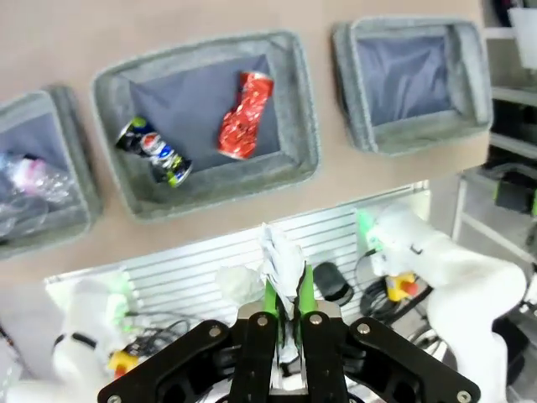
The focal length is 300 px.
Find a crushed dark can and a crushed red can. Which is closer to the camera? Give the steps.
Crushed dark can: at (138, 138), depth: about 37.7 cm
Crushed red can: at (237, 138), depth: about 42.1 cm
Depths: 37.7 < 42.1
Closer: crushed dark can
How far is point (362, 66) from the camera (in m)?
0.46
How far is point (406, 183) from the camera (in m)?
0.58
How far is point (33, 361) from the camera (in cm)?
161.1
